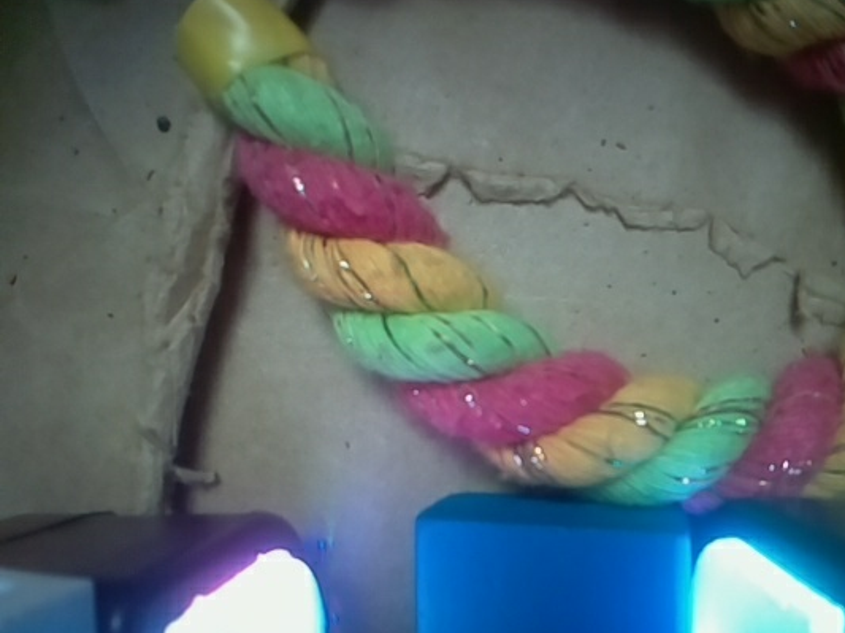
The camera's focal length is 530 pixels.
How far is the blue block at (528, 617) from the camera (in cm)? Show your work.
Physical size ≈ 2.9 cm
Edge pixels: (419, 617), (688, 617)
Size in pixels = 688 - 419 = 269 px
Depth = focal length · physical size / size in pixels = 530 · 2.9 / 269 = 5.7 cm
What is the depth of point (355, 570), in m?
0.070
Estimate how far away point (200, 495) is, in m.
0.069
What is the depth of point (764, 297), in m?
0.072
